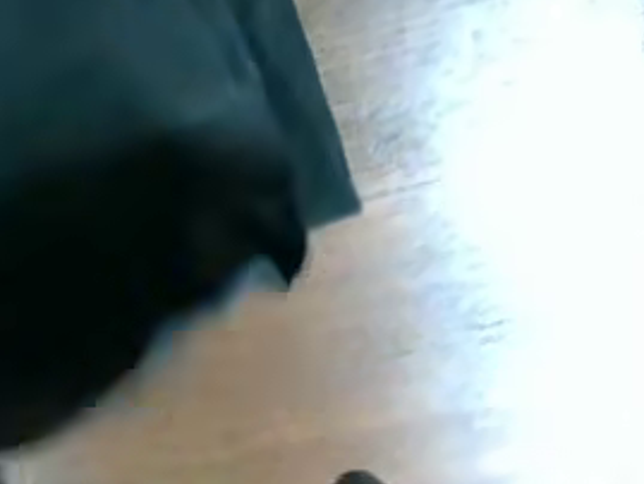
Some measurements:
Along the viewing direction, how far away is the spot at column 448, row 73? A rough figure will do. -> 214 mm
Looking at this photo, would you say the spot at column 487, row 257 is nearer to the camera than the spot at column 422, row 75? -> no
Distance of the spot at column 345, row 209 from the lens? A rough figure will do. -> 237 mm
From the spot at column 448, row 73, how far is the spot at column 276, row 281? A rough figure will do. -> 83 mm
